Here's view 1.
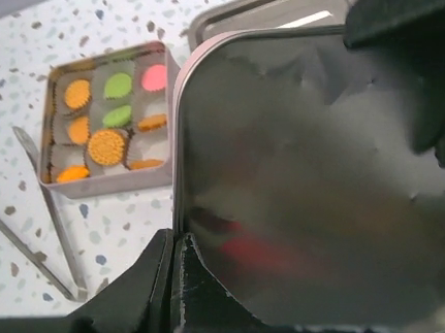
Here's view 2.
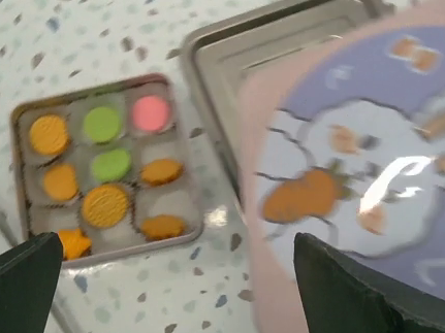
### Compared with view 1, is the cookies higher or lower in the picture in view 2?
lower

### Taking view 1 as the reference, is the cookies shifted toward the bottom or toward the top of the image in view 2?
toward the bottom

